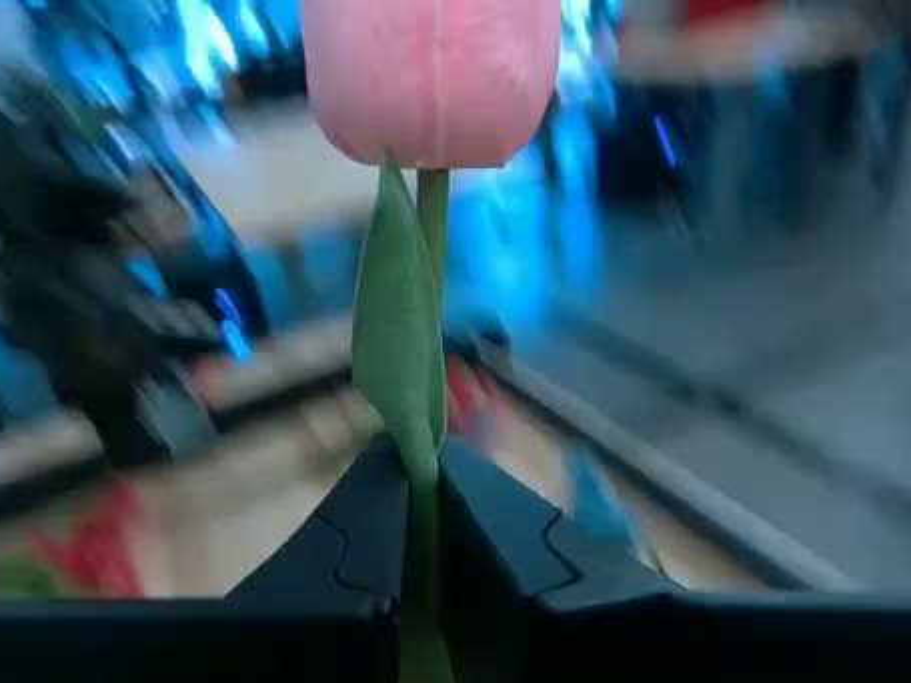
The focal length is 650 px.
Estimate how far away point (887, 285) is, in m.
2.506
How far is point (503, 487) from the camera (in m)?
0.082
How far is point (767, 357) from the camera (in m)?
2.231
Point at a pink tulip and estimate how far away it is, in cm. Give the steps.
Pixel: (429, 69)
Edge pixels: (309, 84), (553, 84)
Size in pixels = 553 - 309 = 244 px
Actual size ≈ 3.4 cm
Depth = focal length * actual size / size in pixels = 650 * 3.4 / 244 = 9.1 cm
